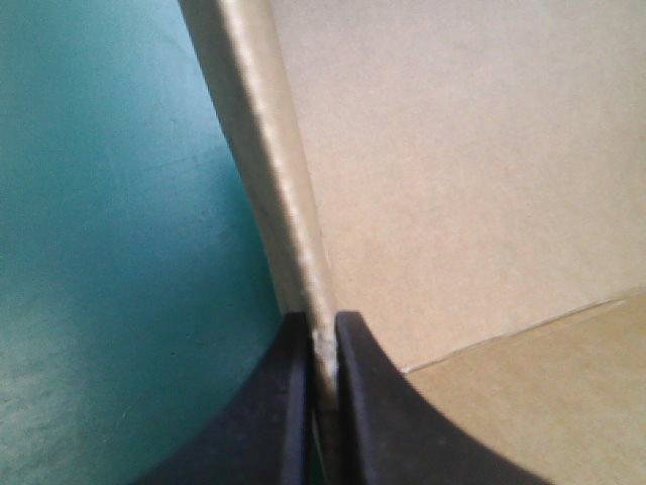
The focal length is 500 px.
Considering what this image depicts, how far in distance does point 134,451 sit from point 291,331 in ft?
0.766

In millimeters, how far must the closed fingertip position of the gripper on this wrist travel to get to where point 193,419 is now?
207

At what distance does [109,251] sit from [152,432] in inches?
4.23

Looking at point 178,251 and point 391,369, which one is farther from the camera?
point 178,251

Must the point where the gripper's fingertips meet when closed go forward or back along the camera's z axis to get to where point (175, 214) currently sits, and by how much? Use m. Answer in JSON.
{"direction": "forward", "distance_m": 0.183}

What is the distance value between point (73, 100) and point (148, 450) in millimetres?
209

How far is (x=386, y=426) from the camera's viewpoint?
7.1 cm

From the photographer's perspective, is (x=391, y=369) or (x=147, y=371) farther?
(x=147, y=371)

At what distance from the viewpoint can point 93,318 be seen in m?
0.289

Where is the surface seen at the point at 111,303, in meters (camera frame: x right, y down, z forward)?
(-0.120, 0.050, 0.291)

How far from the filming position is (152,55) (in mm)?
313

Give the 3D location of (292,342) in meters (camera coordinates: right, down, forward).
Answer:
(-0.005, 0.025, 0.099)

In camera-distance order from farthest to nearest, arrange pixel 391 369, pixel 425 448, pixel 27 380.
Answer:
pixel 27 380 > pixel 391 369 > pixel 425 448

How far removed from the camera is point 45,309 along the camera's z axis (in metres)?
0.285

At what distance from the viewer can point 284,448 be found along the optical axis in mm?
66

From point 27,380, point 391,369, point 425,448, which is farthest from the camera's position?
point 27,380

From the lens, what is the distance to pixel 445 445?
6.6cm

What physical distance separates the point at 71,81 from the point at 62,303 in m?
0.132

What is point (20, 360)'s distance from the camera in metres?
0.280

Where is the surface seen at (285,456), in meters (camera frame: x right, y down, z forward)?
(-0.004, 0.030, 0.064)

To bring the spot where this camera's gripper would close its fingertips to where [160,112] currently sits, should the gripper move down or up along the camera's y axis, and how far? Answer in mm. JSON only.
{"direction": "up", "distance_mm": 96}

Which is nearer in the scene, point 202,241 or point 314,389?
point 314,389

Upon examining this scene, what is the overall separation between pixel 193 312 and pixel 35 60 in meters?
0.177

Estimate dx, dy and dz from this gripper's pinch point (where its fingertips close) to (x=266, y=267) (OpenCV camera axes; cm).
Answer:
(-3.4, -0.1, 18.8)

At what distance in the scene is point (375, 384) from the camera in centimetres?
8.3

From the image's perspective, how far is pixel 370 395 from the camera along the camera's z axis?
0.080 metres

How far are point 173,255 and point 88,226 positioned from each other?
0.166 ft
